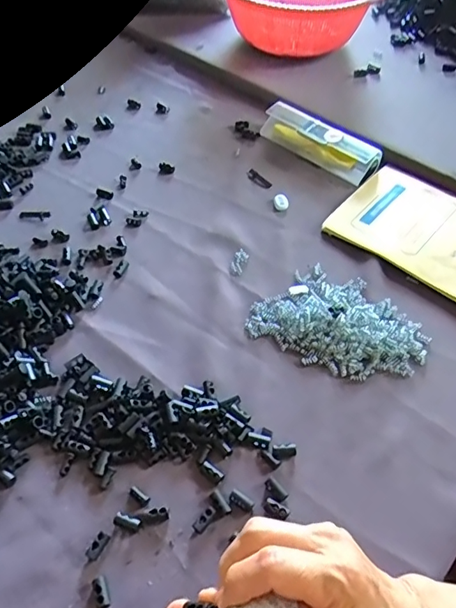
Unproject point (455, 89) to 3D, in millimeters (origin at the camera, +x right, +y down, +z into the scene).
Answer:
(330, -311, 703)

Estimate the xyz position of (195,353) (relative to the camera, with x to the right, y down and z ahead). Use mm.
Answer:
(-28, 44, 434)

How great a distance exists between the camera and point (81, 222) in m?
0.55

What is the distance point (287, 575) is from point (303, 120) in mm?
532

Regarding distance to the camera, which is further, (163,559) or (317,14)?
(317,14)

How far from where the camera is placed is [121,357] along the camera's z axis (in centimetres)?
43.5

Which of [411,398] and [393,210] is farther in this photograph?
[393,210]

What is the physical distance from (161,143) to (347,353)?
38.0 cm

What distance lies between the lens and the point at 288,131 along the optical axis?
623 mm

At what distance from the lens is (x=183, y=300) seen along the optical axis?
0.47 m

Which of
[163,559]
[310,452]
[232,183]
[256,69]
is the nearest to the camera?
[163,559]

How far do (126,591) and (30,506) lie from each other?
0.311ft

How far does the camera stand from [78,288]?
0.48 m

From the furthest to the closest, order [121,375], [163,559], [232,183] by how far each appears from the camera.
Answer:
[232,183] → [121,375] → [163,559]

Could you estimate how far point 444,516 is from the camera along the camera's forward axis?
347mm

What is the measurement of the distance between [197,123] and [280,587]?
0.58 meters

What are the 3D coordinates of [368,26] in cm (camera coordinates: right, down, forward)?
(23.2, -45.8, 80.6)

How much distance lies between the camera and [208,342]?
442 millimetres

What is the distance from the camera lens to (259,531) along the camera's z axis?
0.865 ft

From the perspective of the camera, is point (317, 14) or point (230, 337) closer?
point (230, 337)

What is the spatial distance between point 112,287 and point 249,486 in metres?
0.23

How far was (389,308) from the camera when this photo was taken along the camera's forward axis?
46.1cm

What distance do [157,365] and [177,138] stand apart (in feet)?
1.13
